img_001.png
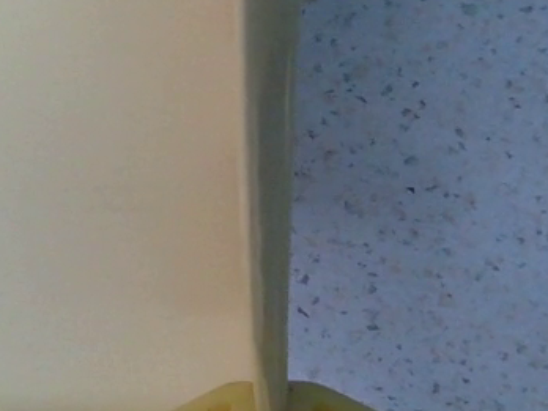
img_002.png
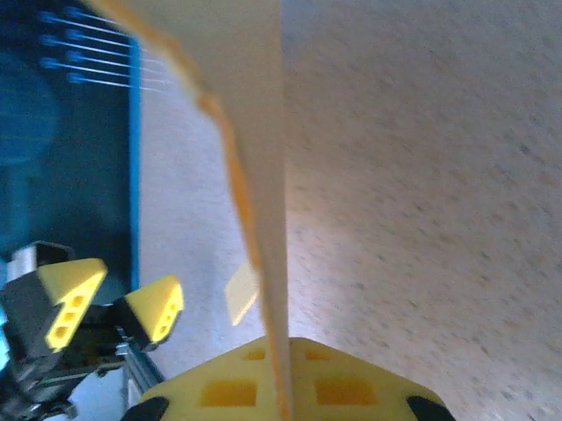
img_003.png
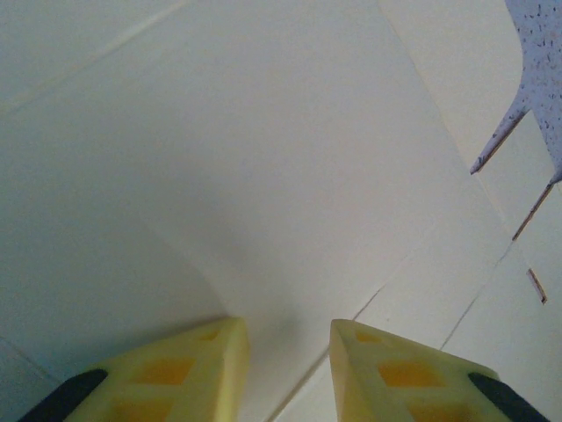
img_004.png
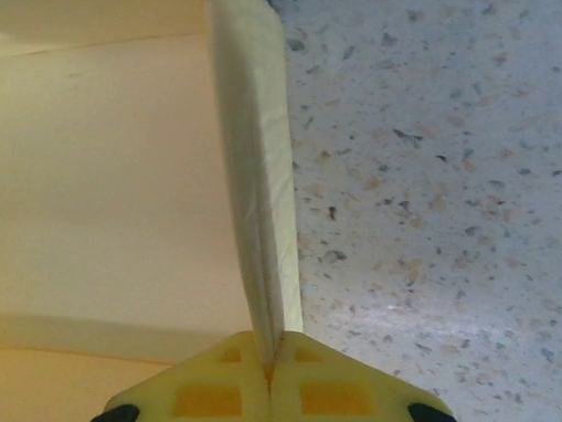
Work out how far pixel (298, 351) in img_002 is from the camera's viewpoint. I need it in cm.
Roughly 8.1 centimetres
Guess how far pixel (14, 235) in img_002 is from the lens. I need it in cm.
Roughly 64.4 centimetres
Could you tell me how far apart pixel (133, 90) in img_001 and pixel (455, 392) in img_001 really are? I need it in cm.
Roughly 13.6 centimetres
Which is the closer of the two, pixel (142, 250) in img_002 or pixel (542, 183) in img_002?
Pixel (542, 183) in img_002
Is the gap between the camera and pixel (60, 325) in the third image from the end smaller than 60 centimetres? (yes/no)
Yes
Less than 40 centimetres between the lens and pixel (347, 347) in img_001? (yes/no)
Yes
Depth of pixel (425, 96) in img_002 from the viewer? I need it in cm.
Roughly 20.3 centimetres
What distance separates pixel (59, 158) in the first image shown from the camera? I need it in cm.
Roughly 10.3 centimetres
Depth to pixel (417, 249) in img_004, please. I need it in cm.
Roughly 10.9 centimetres
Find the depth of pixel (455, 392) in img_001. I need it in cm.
Roughly 18.4 centimetres
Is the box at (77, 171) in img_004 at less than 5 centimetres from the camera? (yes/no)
No
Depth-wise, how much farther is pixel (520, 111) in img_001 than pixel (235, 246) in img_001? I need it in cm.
Roughly 5.8 centimetres
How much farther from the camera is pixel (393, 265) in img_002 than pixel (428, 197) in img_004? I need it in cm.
11.7 centimetres
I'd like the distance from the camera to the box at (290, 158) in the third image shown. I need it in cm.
Roughly 9.9 centimetres
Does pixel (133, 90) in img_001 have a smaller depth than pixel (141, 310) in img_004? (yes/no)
Yes
